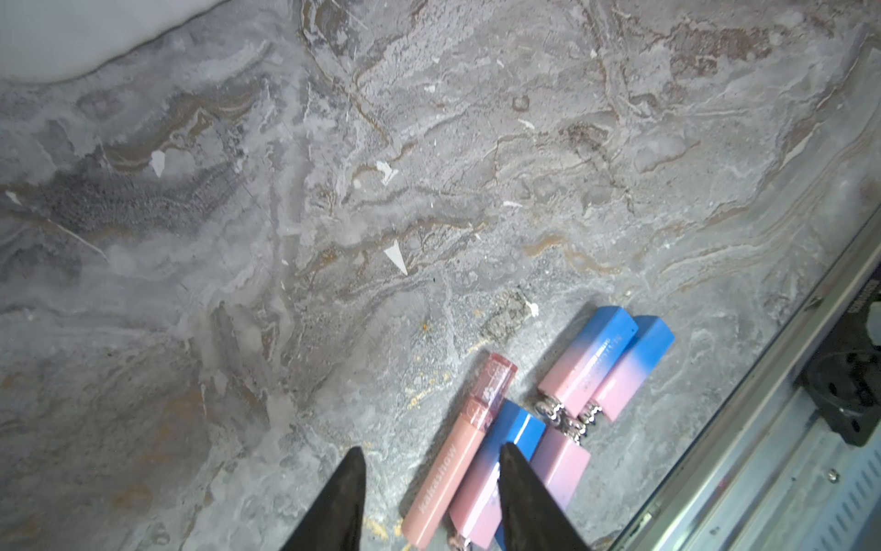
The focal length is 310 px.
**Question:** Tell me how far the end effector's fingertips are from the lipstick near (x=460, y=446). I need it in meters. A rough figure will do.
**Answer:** 0.08 m

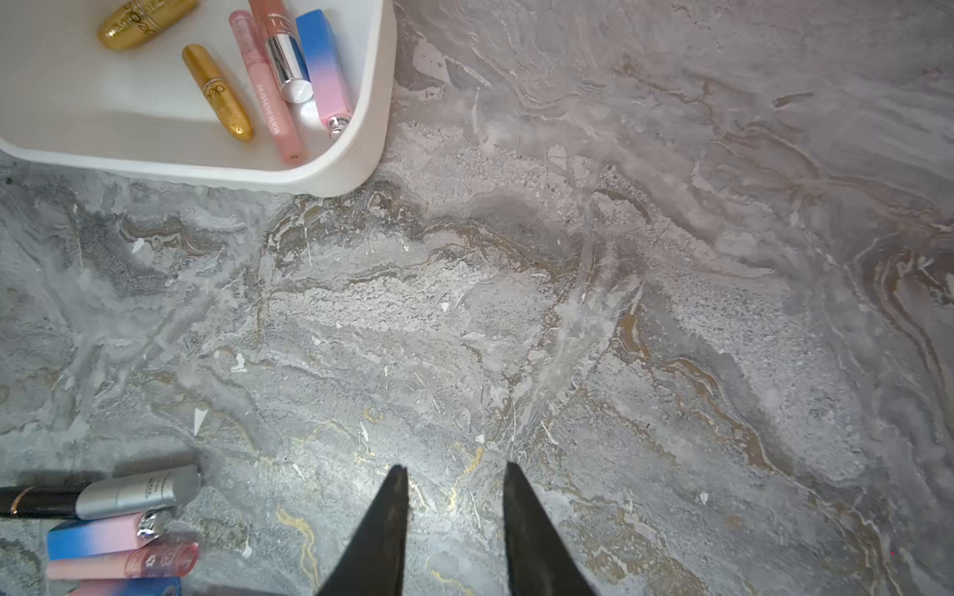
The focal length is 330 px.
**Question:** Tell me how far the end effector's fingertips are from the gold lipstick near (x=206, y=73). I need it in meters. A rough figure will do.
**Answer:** 0.29 m

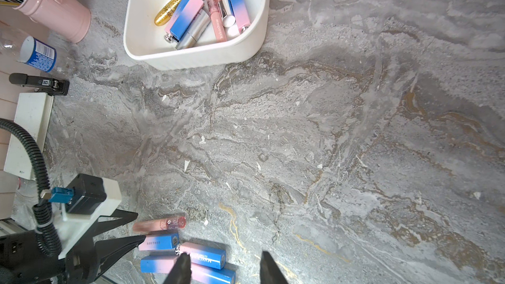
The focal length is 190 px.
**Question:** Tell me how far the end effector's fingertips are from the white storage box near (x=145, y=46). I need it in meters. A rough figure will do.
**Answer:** 0.39 m

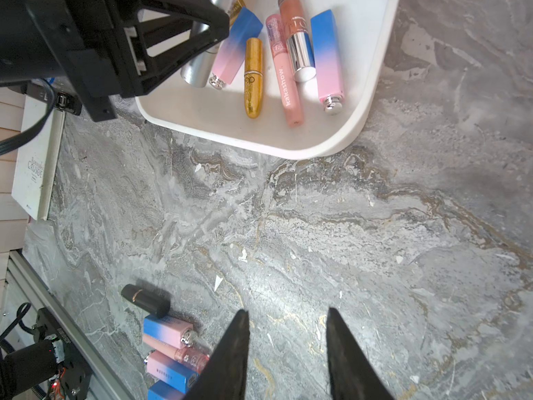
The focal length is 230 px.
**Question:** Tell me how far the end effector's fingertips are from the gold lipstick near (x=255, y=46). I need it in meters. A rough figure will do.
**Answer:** 0.23 m

